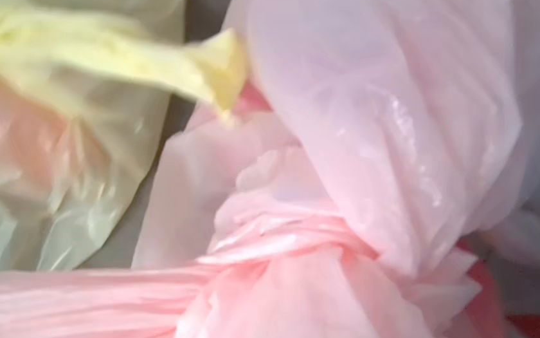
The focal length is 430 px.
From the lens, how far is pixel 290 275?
75 mm

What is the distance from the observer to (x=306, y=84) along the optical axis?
93mm

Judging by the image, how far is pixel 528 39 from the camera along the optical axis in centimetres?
10.3

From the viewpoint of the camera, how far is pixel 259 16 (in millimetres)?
110

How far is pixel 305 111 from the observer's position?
0.297ft

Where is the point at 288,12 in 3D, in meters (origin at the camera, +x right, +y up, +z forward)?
(0.004, 0.032, 0.105)

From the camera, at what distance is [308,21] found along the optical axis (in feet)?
0.33

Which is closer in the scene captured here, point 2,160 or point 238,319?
point 238,319

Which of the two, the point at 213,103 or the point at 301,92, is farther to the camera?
the point at 213,103

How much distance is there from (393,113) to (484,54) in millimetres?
23

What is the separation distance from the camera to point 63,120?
0.23m

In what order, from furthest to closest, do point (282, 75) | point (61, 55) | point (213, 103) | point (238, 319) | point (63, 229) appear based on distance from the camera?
point (63, 229)
point (61, 55)
point (213, 103)
point (282, 75)
point (238, 319)

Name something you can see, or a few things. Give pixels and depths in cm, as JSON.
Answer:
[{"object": "knot", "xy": [282, 255], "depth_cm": 8.1}]

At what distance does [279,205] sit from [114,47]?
0.384 ft

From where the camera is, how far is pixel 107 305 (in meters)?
0.08

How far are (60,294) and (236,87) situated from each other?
7.6 cm

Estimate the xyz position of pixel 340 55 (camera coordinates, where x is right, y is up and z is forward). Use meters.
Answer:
(0.014, 0.020, 0.093)
